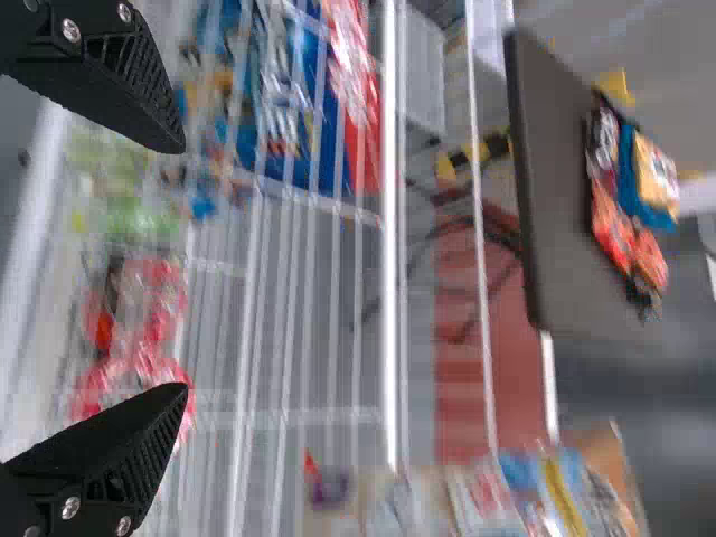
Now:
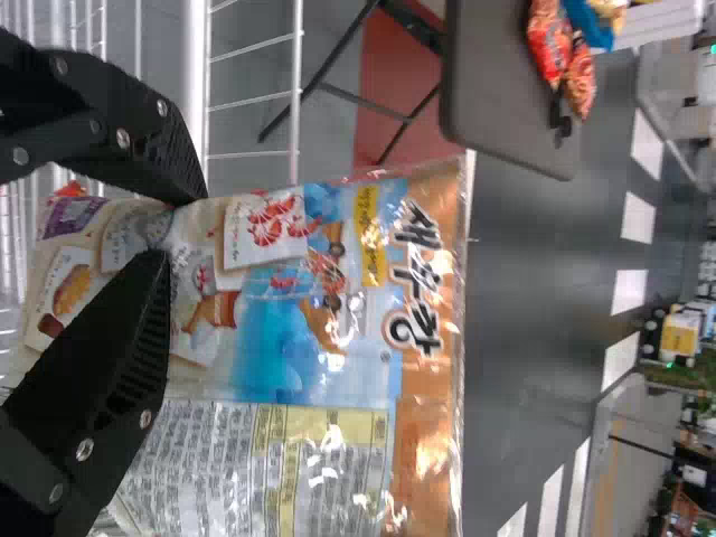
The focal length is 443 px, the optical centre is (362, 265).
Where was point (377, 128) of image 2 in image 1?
[454, 306]
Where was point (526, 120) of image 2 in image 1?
[606, 301]
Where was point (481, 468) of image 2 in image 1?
out of view
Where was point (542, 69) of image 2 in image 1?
[611, 256]
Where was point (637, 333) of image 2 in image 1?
out of view
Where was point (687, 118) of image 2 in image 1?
out of view
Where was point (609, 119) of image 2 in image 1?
[679, 270]
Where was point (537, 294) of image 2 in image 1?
[648, 467]
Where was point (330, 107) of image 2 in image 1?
[411, 293]
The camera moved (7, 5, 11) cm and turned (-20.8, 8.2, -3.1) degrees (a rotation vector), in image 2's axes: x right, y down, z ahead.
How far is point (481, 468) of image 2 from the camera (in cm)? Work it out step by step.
Match in image 1: out of view, so can't triangulate
Estimated depth ~ 304.1 cm
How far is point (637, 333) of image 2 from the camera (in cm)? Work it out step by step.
Match in image 1: out of view, so can't triangulate
Estimated depth ~ 621.5 cm
